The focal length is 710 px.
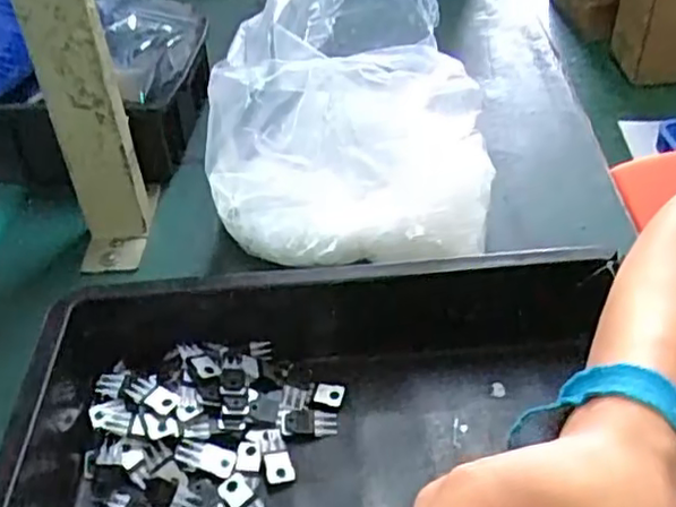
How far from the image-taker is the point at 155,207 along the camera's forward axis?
65.5 centimetres

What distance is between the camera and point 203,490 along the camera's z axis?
0.417 meters

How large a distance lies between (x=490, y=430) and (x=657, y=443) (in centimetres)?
18.7

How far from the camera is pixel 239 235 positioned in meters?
0.558

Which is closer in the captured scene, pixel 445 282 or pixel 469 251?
pixel 445 282

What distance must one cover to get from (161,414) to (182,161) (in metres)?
0.314

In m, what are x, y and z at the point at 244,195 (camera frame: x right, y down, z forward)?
(-0.064, -0.040, 0.482)

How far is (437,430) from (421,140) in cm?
19.2

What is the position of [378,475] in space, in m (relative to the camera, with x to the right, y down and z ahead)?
(0.024, 0.129, 0.422)

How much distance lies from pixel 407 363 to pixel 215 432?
0.137m

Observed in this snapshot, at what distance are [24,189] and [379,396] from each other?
1.309ft

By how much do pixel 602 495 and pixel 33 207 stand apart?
1.809ft

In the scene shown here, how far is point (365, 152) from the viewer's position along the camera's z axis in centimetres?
47.2

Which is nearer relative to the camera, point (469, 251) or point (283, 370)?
point (283, 370)

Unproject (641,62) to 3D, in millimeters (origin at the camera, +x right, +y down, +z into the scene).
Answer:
(1021, -642, 2361)

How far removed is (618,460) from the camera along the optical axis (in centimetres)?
24.5

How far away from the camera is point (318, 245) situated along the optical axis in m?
0.531

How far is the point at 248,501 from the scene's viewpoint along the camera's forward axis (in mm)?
409

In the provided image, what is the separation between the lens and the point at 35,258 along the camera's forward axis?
0.588 metres

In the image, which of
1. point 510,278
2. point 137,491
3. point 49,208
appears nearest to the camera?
point 137,491

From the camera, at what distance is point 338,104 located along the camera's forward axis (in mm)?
438

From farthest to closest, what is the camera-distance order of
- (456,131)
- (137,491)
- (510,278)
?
(456,131), (510,278), (137,491)
